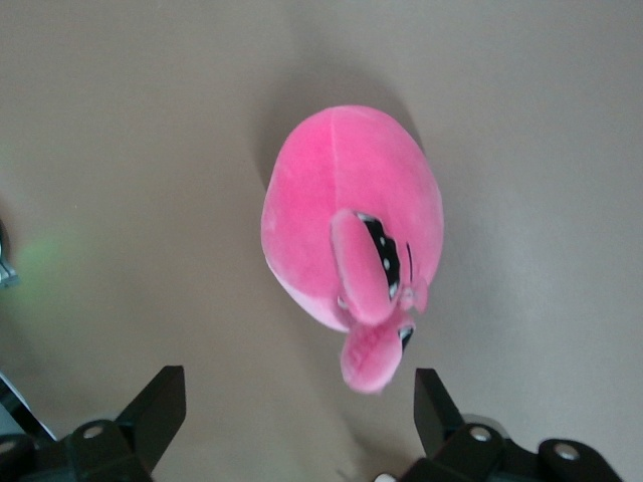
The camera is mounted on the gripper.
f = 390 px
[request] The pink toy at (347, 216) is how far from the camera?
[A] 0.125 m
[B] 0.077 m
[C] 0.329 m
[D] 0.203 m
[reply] D
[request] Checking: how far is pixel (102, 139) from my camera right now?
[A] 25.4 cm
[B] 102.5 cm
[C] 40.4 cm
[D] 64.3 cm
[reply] C
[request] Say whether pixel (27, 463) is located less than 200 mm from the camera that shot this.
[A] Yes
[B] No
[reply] A
